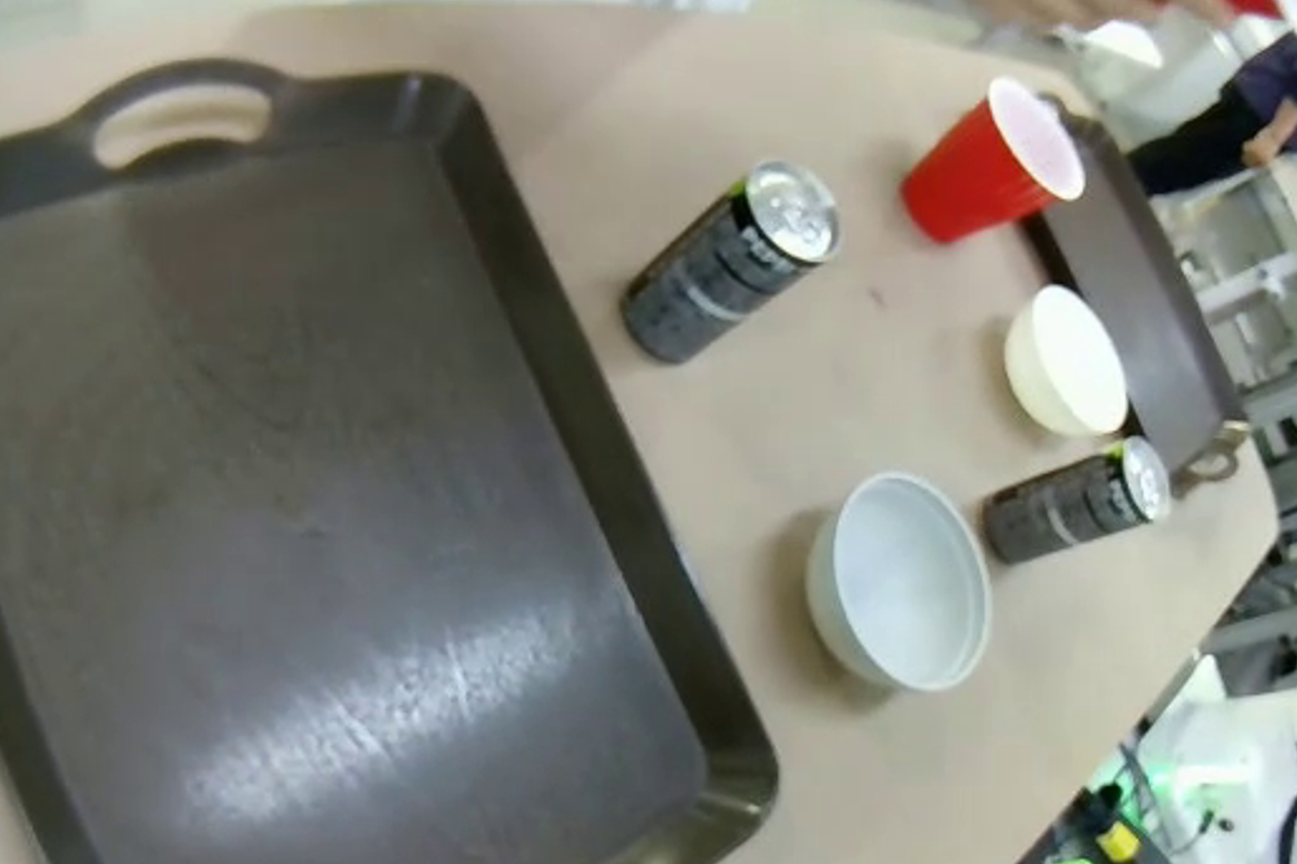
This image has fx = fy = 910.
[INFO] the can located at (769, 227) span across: 1.9 in
